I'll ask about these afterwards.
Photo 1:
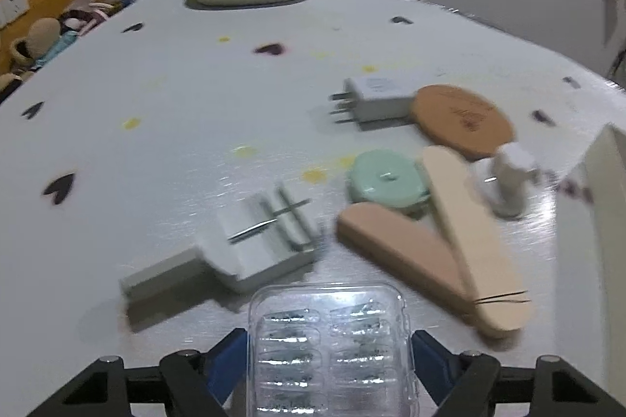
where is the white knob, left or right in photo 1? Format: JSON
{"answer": "right"}
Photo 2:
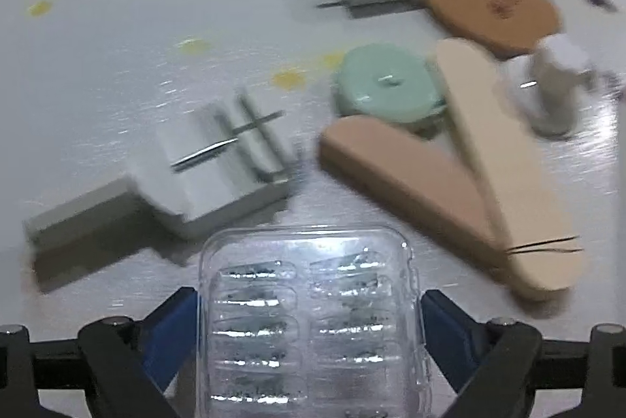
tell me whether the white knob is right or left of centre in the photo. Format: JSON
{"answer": "right"}
